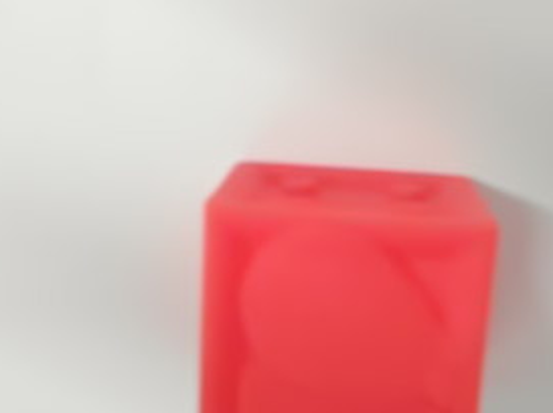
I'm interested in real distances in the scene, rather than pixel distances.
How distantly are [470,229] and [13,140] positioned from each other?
0.368 feet

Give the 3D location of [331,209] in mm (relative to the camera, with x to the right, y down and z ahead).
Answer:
(10, 1, 190)

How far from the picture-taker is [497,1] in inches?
8.94

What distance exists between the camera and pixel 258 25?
233 mm

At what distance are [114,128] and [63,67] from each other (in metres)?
0.017

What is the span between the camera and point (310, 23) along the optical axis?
23.2 centimetres

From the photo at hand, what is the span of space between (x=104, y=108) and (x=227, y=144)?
2.9 cm

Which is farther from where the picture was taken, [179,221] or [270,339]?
[179,221]

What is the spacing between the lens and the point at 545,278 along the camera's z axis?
237 millimetres

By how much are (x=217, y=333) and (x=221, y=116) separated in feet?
0.204

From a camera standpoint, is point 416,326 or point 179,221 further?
point 179,221

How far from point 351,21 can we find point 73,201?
7.6cm

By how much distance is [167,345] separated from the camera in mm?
249

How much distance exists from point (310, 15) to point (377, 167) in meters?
0.037

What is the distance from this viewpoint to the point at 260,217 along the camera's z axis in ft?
0.617

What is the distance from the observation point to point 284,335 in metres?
0.192

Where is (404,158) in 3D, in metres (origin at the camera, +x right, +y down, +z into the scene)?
(0.029, -0.011, 0.235)

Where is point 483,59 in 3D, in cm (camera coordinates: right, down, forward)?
(4.6, -3.3, 23.0)

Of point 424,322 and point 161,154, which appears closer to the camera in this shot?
point 424,322

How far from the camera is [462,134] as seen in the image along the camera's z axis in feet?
0.765

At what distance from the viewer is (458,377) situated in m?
0.190
